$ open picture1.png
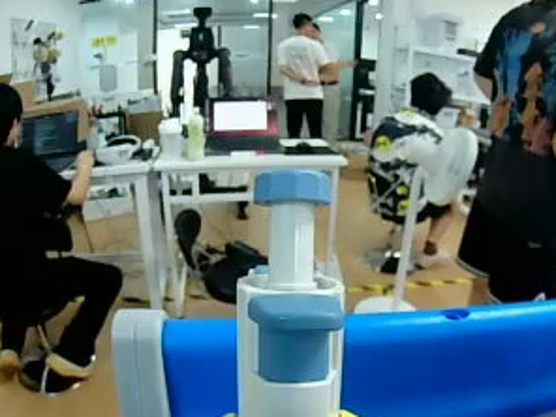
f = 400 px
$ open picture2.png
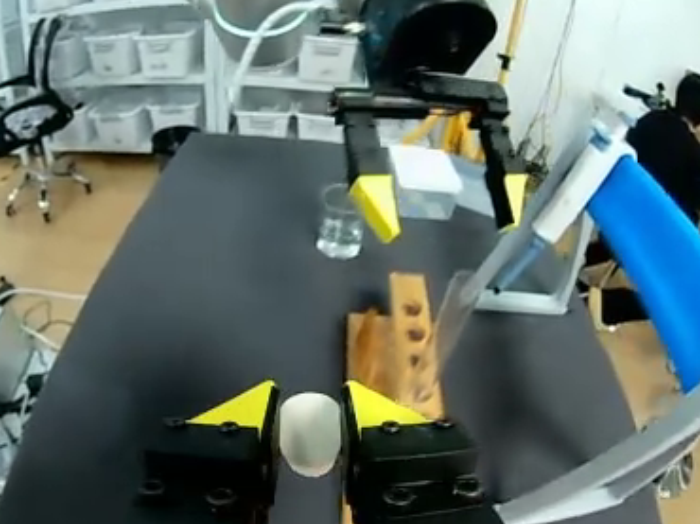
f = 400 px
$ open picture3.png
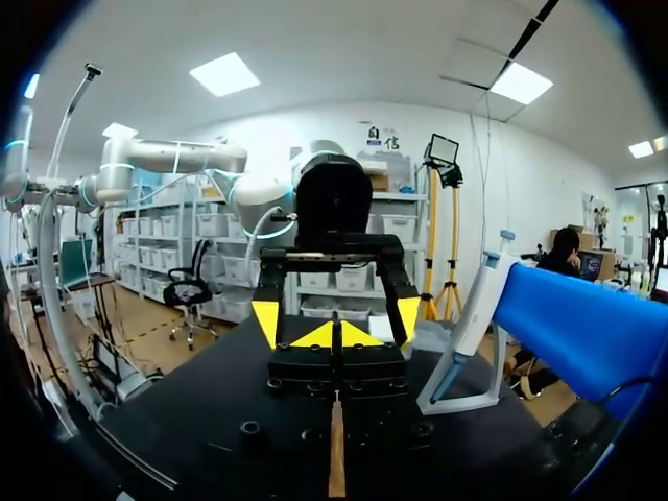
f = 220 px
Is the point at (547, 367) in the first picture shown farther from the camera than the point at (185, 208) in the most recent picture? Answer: No.
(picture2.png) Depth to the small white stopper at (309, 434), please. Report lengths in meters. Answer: 0.10
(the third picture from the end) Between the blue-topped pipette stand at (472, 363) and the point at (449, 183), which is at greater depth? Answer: point at (449, 183)
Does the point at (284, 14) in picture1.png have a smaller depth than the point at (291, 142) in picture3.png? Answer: No.
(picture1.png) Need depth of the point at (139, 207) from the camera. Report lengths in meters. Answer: 1.61
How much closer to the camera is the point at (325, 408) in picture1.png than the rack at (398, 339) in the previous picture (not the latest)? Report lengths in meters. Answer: 0.27
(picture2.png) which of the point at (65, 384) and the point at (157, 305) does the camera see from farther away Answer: point at (157, 305)
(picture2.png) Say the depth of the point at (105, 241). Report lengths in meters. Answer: 1.54
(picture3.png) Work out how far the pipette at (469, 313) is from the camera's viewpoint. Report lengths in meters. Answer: 0.20
